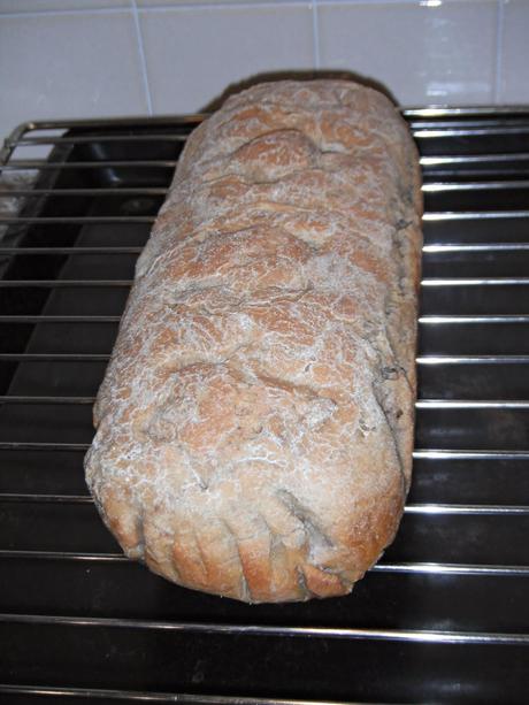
> Report the depth value at the chrome metal bar near [419, 362]. [centimeters] Round it. Leave out the unit.
60
> I'd like the distance from the camera to the loaf of bread near [269, 351]. [centimeters] Round it. Leave out the unit.
52
> Which one's nearer, the spot at [429, 438] or the spot at [375, 5]?
spot at [429, 438]
> Give the depth of the spot at [519, 443] relative to the camera. [centimeters] Round it. Leave out the unit.
60
> Can you estimate how far the loaf of bread near [269, 351] is from the chrome metal bar near [419, 362], in centimeters? Round it. Leave out the unit.
11
> Kindly provide the distance between the spot at [100, 128] and the spot at [519, 443]. [centimeters] Round it. Leave out the unit.
33
> More than 180 centimeters between the camera and the spot at [100, 128]? True or false?
False
